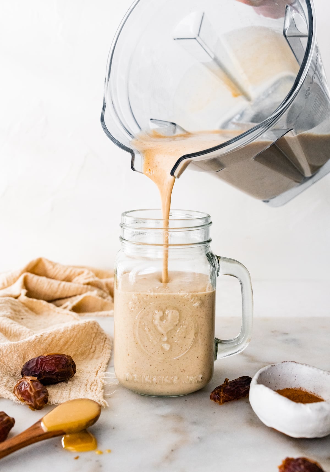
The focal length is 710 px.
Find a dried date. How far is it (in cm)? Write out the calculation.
Pixel: (50, 368)
Edges: (21, 369), (75, 367)
Apparent size = √((75 − 21)² + (369 − 367)²) = 54 px
True size ≈ 4.0 cm
Depth = focal length × true size / apparent size = 710 × 4.0 / 54 = 52.6 cm
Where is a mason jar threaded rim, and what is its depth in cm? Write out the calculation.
Pixel: (157, 227)
Edges: (120, 226), (209, 227)
Apparent size = √((209 − 120)² + (227 − 226)²) = 89 px
True size ≈ 6.3 cm
Depth = focal length × true size / apparent size = 710 × 6.3 / 89 = 50.3 cm
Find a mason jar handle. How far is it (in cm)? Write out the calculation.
Pixel: (245, 309)
Edges: (233, 355), (239, 262)
Apparent size = √((239 − 233)² + (355 − 262)²) = 93 px
True size ≈ 6.9 cm
Depth = focal length × true size / apparent size = 710 × 6.9 / 93 = 52.7 cm
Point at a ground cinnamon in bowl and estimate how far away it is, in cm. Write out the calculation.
Pixel: (299, 395)
Edges: (275, 390), (324, 400)
Apparent size = √((324 − 275)² + (400 − 390)²) = 50 px
True size ≈ 3.3 cm
Depth = focal length × true size / apparent size = 710 × 3.3 / 50 = 46.9 cm
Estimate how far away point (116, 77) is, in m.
0.583
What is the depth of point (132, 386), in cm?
50.7
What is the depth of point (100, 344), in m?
0.595
